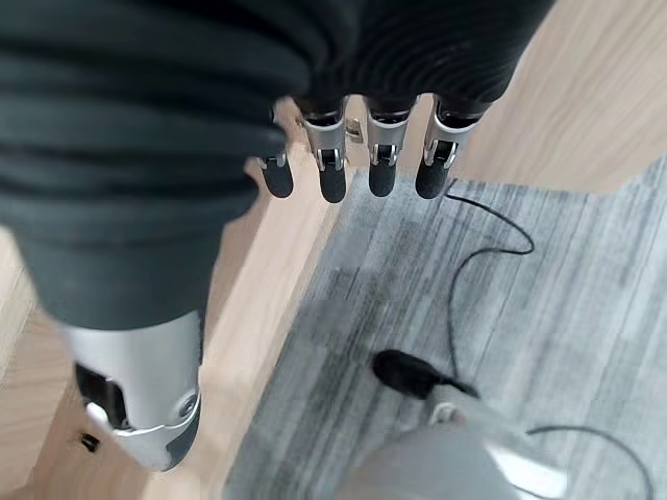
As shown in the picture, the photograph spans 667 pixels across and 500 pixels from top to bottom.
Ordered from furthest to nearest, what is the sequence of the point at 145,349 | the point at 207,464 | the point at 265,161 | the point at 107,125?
the point at 207,464, the point at 265,161, the point at 145,349, the point at 107,125

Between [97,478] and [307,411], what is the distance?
1.262 feet

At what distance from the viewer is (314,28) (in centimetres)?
5.1

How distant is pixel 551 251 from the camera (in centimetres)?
57.8

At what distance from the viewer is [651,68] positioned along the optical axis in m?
0.283

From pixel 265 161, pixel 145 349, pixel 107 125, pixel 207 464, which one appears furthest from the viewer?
pixel 207 464

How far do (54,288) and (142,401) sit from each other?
0.033m

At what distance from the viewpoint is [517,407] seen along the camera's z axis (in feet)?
1.784

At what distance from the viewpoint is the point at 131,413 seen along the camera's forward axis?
0.075m

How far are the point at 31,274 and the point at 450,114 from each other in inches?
4.76

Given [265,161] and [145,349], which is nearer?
[145,349]

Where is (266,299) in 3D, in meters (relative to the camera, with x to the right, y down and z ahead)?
(-0.091, 0.060, 0.571)

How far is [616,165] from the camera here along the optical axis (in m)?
0.432

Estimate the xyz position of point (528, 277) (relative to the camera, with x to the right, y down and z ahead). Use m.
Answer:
(0.368, 0.022, 0.577)

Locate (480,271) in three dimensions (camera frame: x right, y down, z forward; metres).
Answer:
(0.293, 0.011, 0.593)

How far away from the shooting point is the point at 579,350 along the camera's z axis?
543 millimetres

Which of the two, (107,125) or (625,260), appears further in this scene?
(625,260)

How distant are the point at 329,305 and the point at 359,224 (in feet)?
0.556

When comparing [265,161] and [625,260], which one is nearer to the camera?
[265,161]

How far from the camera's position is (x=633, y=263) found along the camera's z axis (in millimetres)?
551

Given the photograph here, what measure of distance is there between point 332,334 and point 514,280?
336 millimetres

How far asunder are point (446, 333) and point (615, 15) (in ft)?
1.512

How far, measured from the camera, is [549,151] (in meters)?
0.441
